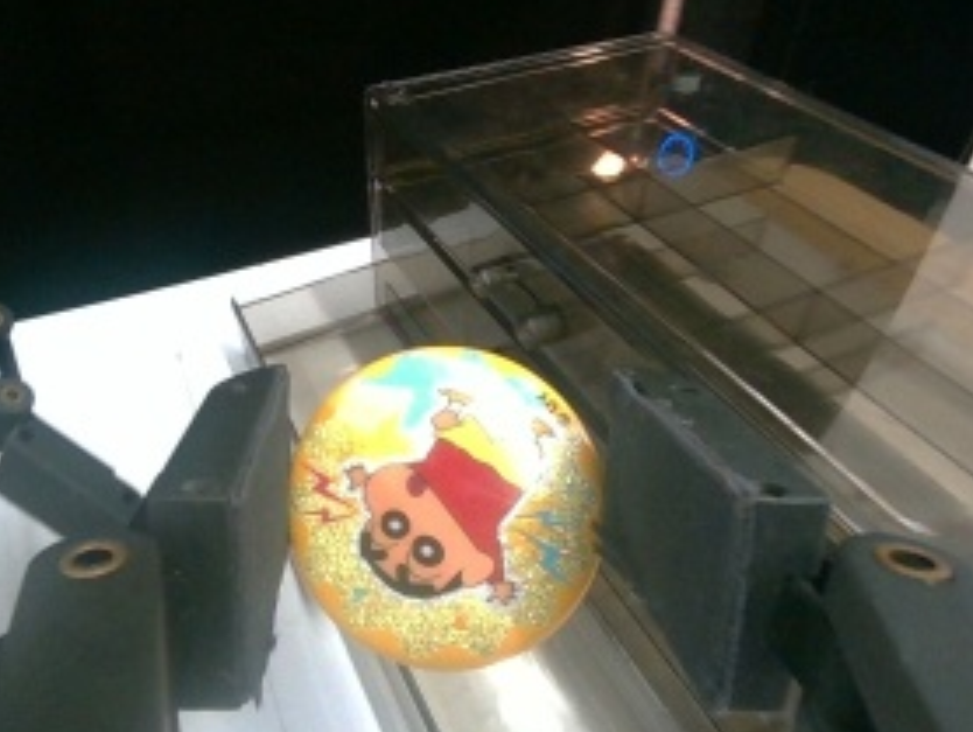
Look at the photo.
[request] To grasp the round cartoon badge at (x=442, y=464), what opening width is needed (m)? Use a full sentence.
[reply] To grasp the round cartoon badge at (x=442, y=464), the gripper must open about 0.035 metres.
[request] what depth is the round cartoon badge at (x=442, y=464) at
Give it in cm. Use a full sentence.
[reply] Seen from the camera, the round cartoon badge at (x=442, y=464) lies at a depth of 8.5 centimetres.
